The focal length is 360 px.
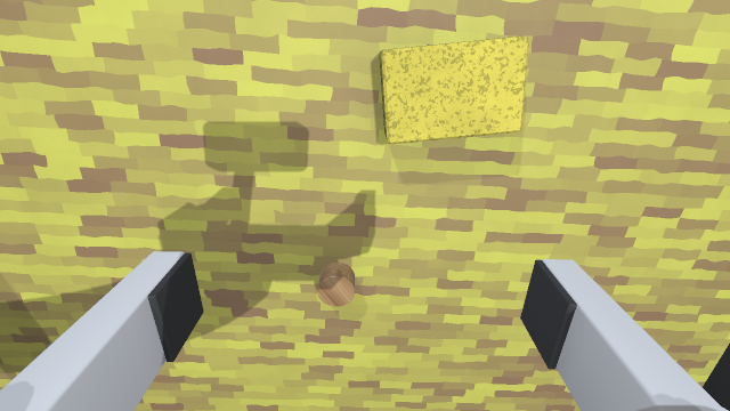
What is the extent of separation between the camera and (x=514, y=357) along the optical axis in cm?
40.5

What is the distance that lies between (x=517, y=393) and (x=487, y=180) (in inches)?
11.09

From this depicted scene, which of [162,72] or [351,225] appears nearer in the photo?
[162,72]

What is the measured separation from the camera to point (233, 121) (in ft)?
0.955

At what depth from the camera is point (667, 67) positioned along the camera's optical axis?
0.282 m

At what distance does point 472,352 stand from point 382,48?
330 mm

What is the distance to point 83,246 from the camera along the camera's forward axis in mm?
335

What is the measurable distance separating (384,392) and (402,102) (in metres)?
0.339

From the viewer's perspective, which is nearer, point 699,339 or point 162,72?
point 162,72

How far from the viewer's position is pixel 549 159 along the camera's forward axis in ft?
1.017

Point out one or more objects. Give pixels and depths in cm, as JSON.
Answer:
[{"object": "sponge", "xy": [454, 89], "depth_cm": 25.5}, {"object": "cylinder", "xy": [337, 284], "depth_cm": 33.0}]

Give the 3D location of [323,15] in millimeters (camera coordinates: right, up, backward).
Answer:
(-31, 140, -262)

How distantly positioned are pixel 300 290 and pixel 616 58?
0.340 m

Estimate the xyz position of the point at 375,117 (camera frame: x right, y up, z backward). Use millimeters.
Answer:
(9, 73, -292)

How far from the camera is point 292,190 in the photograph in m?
0.317

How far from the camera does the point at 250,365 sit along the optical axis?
15.79 inches

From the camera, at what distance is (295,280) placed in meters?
0.356

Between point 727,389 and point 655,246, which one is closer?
point 655,246
